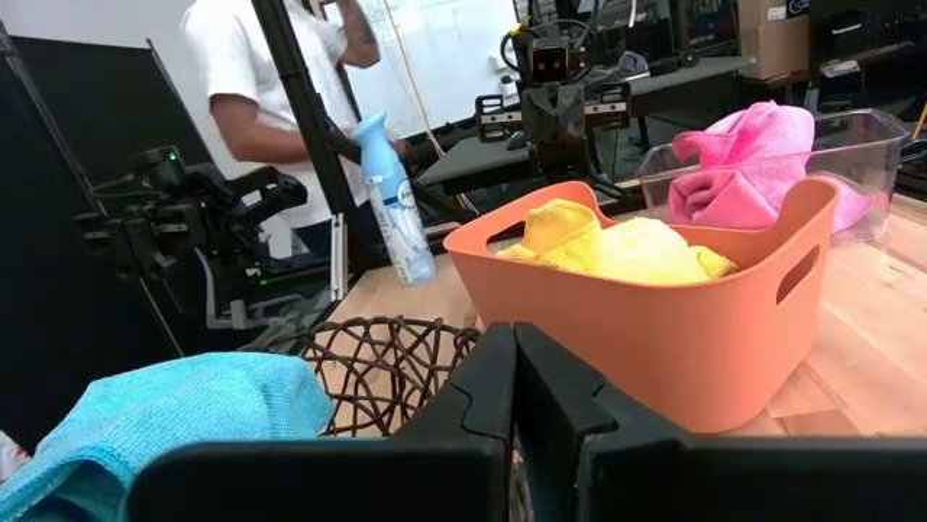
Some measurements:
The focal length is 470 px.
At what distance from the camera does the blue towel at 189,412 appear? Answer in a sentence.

The blue towel at 189,412 lies at roughly 19.1 cm from the camera.

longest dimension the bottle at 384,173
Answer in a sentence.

The estimate for the length of the bottle at 384,173 is 24.4 cm.

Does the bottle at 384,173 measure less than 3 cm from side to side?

No

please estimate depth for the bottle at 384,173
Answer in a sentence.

Relative to the camera, the bottle at 384,173 sits at a depth of 64.7 cm.

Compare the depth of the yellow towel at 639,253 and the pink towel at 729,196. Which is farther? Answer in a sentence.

Of the yellow towel at 639,253 and the pink towel at 729,196, the one farther from the camera is the pink towel.

